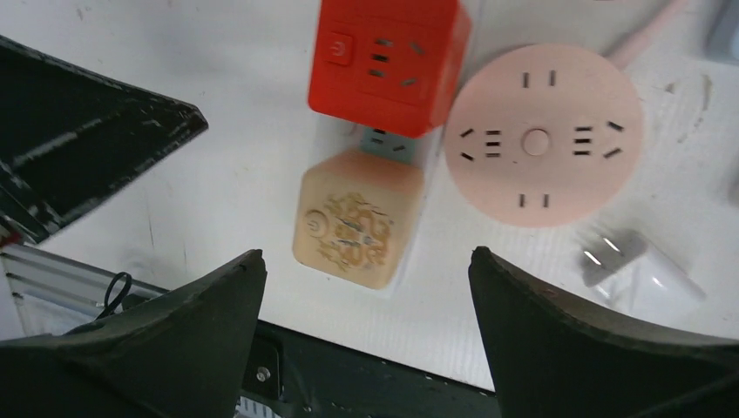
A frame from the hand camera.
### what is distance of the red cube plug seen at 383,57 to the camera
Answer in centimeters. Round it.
16

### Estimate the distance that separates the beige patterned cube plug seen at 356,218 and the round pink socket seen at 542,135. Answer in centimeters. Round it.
11

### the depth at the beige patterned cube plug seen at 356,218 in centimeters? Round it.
18

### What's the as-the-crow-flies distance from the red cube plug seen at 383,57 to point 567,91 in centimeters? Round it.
10

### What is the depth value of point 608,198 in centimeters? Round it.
20

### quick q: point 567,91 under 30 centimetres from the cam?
Yes

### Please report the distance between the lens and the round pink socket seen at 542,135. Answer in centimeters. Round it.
20

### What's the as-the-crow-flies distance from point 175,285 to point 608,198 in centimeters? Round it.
38

